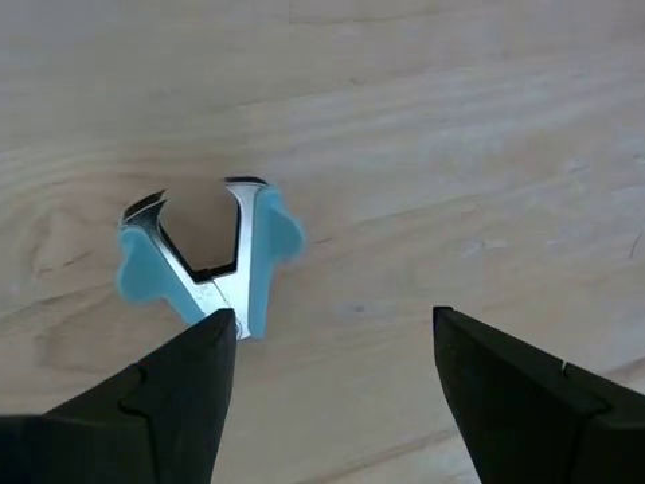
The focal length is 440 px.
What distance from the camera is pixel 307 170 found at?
0.481 ft

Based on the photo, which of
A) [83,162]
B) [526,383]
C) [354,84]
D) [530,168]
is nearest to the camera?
[526,383]

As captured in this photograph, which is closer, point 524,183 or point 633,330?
point 524,183

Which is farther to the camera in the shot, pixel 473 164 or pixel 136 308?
pixel 473 164

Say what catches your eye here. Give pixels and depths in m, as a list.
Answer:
- blue staple remover [257, 256]: 0.125 m

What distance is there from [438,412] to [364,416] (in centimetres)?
3.3

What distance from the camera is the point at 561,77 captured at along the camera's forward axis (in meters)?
0.172

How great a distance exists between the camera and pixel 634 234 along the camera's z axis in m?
0.197

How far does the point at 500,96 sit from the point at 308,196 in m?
0.082

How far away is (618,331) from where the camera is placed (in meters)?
0.204

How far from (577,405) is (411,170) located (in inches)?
4.23

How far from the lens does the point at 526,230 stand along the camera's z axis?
0.587ft

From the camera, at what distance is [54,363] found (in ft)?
0.430

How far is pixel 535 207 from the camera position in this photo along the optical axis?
0.179m

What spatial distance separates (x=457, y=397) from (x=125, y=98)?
4.72 inches

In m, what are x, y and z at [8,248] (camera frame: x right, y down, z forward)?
(-0.093, 0.002, 0.122)

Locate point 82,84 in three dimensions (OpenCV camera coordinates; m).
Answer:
(-0.070, -0.046, 0.121)

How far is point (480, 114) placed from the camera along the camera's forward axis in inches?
6.45
